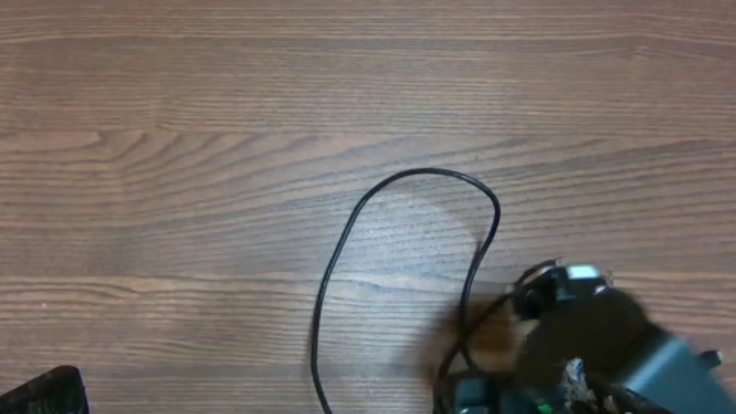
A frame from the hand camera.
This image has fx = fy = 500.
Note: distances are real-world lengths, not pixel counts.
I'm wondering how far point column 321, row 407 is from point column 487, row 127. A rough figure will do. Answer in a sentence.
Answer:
A string stretched from point column 487, row 127 to point column 321, row 407 would measure 277mm.
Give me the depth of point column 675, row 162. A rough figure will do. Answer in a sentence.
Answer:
From the lens, point column 675, row 162 is about 465mm away.
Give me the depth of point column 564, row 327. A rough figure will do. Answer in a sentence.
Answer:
In this image, the depth of point column 564, row 327 is roughly 226mm.
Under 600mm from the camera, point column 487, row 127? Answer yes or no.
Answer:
yes
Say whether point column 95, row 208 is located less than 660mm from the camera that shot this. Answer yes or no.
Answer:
yes
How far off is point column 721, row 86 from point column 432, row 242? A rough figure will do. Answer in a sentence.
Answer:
The distance of point column 432, row 242 from point column 721, row 86 is about 316mm.
